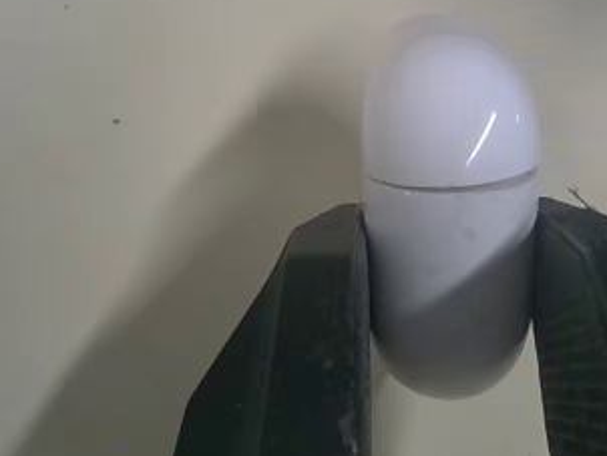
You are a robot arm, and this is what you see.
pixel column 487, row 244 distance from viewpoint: 8 cm
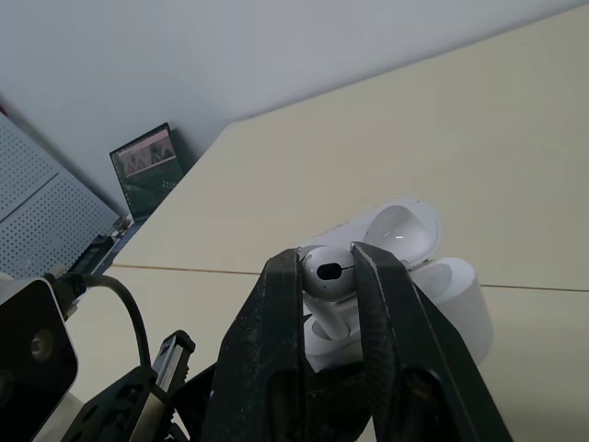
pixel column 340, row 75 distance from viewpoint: 65 cm
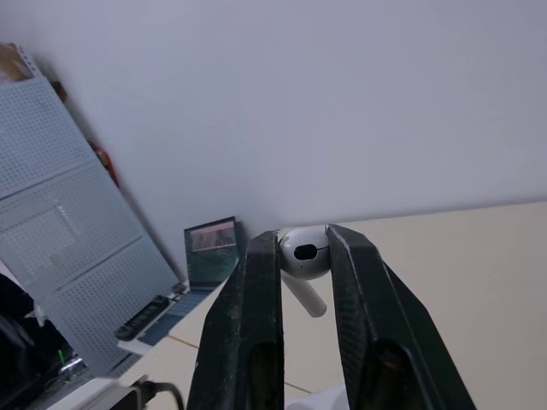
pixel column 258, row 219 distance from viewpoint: 97 cm
